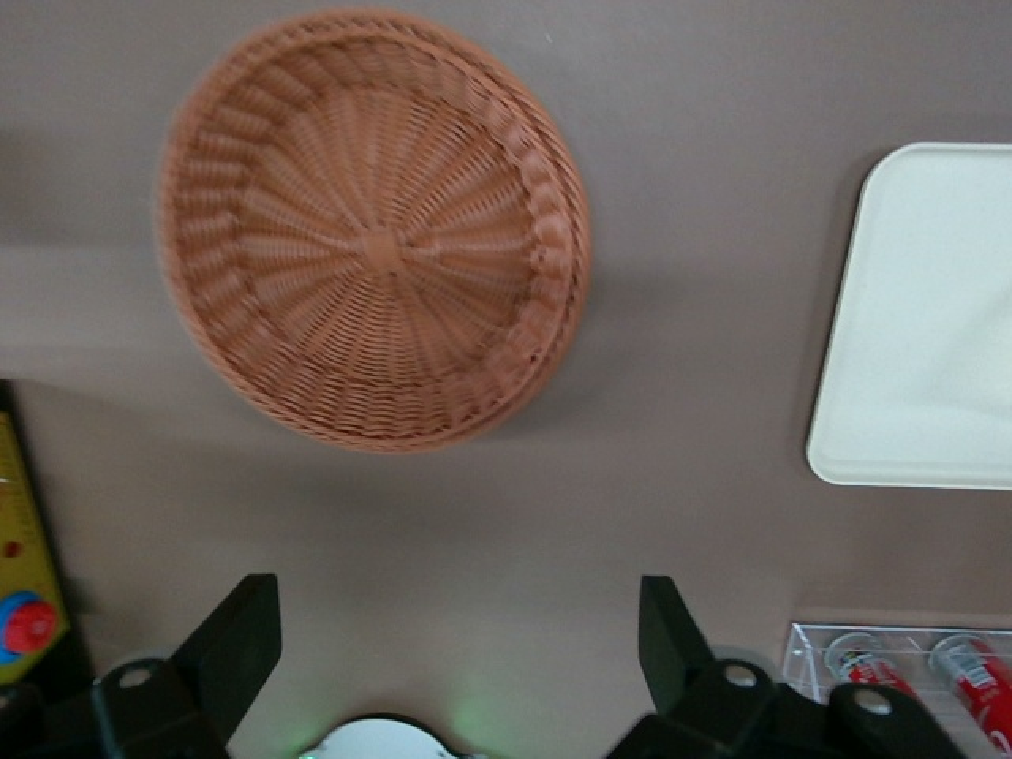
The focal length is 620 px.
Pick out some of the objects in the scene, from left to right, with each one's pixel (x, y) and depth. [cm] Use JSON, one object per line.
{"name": "yellow control box", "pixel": [33, 617], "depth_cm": 52.9}
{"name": "brown wicker basket", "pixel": [373, 231], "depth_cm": 44.8}
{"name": "clear plastic container", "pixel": [805, 669], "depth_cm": 58.3}
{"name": "red soda can", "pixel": [860, 658], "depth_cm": 55.3}
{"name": "white plastic tray", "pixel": [916, 389], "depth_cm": 48.4}

